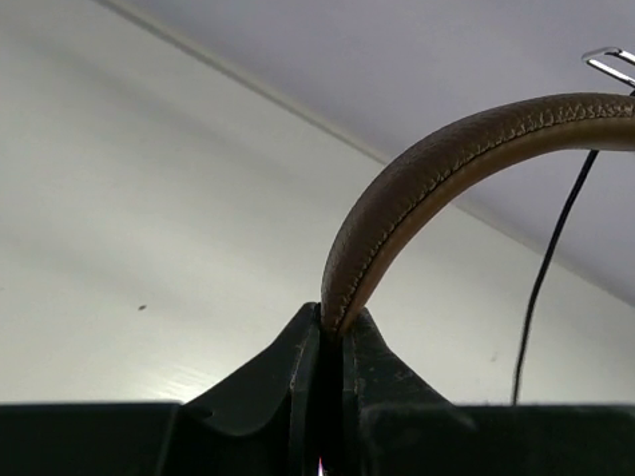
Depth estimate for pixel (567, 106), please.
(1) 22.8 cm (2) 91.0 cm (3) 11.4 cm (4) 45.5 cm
(3) 11.4 cm
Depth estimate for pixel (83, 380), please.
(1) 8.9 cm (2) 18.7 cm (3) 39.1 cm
(3) 39.1 cm
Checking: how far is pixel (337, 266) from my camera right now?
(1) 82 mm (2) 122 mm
(2) 122 mm
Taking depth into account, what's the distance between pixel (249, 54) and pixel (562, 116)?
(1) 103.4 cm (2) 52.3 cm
(2) 52.3 cm
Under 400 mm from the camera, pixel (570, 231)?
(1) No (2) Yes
(1) No
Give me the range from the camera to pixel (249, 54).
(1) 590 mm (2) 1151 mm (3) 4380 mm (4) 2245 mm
(1) 590 mm
